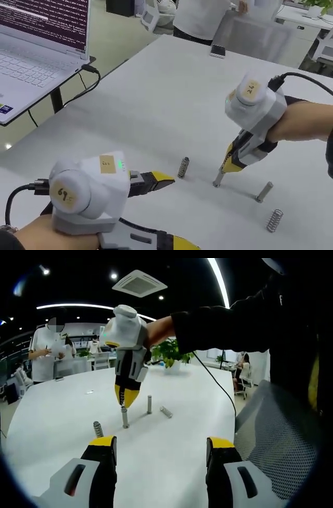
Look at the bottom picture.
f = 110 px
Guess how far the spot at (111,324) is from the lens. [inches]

5.8 inches

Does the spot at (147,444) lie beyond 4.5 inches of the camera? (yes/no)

yes

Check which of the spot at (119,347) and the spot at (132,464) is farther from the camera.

the spot at (119,347)

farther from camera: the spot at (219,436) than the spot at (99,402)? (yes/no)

no

